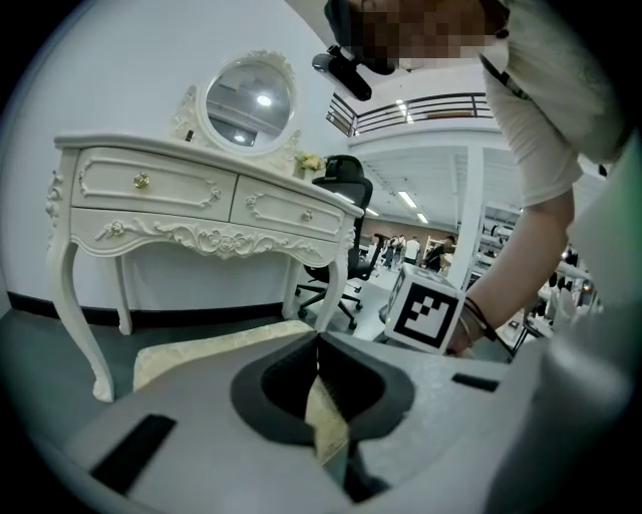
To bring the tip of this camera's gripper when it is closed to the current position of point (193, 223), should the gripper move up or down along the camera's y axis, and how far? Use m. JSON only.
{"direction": "up", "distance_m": 0.126}

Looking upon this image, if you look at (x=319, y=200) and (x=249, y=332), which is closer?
(x=249, y=332)

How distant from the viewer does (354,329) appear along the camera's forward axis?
3.460 ft

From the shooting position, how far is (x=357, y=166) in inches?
33.49

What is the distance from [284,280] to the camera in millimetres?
975

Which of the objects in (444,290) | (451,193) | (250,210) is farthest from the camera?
(451,193)

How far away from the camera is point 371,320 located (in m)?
1.249

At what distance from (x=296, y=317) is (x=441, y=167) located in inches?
145.55

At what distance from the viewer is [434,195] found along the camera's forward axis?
3616 mm

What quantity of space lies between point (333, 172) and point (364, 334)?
3.749 ft

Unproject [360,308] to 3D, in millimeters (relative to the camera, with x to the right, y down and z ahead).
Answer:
(377, 510, 1410)

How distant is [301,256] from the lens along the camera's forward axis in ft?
1.555

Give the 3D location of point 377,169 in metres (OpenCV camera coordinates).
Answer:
(1.451, -2.282, 3.498)

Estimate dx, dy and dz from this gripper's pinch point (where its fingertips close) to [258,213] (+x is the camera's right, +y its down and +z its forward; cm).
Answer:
(-17.1, -16.4, 25.3)

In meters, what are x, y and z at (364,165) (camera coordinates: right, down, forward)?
(1.075, -2.307, 3.404)

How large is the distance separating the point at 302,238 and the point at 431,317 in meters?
0.395

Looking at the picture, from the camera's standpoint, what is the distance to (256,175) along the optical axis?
32.3 centimetres

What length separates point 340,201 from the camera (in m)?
0.491

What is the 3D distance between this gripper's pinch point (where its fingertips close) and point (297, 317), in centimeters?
101.5

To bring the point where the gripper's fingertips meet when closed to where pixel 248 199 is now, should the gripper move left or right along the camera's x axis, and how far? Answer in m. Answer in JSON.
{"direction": "left", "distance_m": 0.189}

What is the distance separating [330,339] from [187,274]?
824mm

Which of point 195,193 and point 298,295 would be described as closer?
point 195,193

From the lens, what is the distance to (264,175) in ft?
1.089

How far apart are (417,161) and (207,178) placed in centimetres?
364.3

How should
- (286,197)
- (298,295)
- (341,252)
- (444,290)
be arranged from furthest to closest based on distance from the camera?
1. (298,295)
2. (341,252)
3. (286,197)
4. (444,290)

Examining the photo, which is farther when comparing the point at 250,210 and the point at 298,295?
the point at 298,295

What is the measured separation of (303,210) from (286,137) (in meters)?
0.579
